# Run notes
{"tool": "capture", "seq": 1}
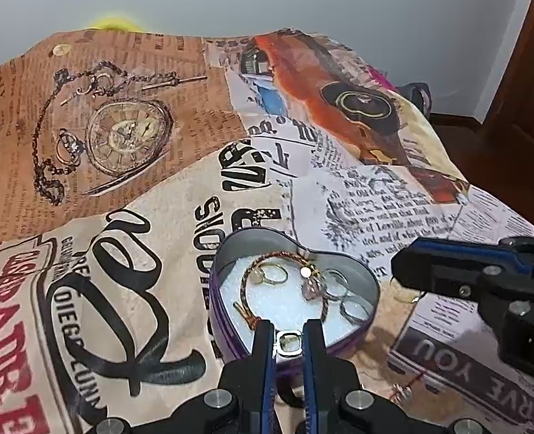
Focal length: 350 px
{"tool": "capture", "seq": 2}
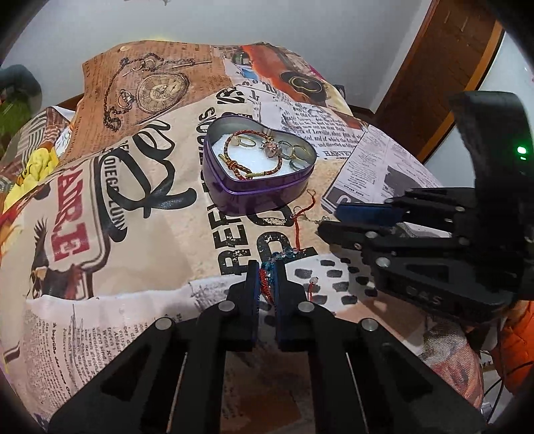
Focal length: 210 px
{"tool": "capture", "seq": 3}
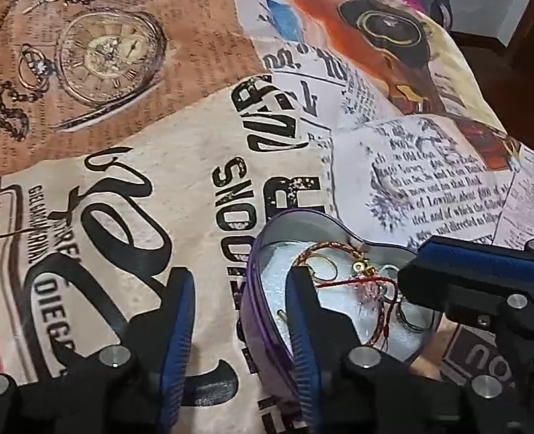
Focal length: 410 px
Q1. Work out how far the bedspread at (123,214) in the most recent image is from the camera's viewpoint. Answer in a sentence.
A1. Its depth is about 23.7 cm.

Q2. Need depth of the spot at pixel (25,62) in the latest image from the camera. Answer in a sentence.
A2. That's 35.7 cm.

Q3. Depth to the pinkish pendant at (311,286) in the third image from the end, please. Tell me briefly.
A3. Roughly 21.0 cm from the viewpoint.

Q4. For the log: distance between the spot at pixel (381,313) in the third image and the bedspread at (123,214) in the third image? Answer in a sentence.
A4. I get 15.9 cm.

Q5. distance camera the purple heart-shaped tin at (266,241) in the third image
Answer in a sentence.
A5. It's 19.8 cm away.

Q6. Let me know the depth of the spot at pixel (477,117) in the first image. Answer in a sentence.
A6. That's 195.9 cm.

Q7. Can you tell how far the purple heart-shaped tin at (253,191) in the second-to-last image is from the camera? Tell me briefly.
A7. Looks like 14.0 cm.

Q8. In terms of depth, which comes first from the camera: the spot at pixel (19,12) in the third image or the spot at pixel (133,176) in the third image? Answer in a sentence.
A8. The spot at pixel (133,176) in the third image sits closer.

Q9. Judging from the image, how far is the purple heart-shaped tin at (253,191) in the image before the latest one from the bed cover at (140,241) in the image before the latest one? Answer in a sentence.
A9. I get 9.4 cm.

